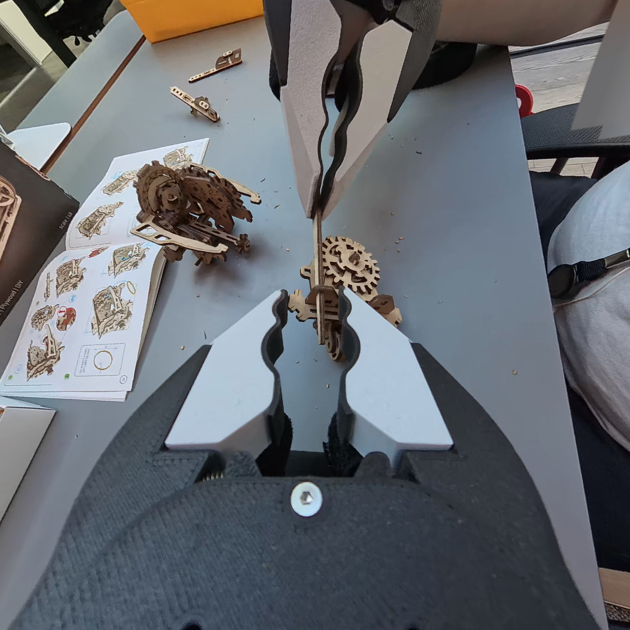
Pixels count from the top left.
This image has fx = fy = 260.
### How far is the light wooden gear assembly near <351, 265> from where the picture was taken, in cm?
16 centimetres.

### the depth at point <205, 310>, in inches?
9 inches.

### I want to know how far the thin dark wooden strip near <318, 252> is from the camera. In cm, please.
16 centimetres.

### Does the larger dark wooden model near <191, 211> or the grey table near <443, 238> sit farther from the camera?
The larger dark wooden model.

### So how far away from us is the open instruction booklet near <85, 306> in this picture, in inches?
9 inches.

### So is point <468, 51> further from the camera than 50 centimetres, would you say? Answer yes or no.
No.

